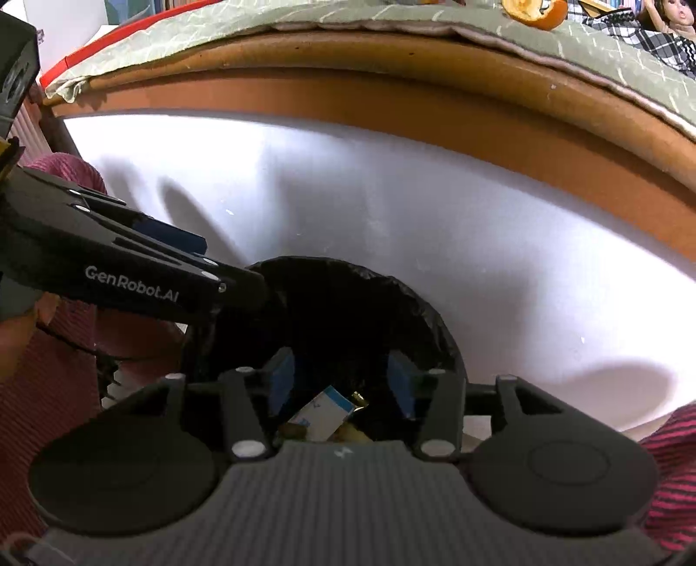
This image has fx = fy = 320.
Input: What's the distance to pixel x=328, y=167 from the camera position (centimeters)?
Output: 26.1 centimeters
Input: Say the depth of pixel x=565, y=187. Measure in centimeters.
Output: 14.3 centimeters
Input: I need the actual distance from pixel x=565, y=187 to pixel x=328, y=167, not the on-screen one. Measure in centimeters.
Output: 18.4 centimeters
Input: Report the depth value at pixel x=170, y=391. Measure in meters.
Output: 0.074 meters
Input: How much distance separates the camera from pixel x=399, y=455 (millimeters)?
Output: 54 millimeters
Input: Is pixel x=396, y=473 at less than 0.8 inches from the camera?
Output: no
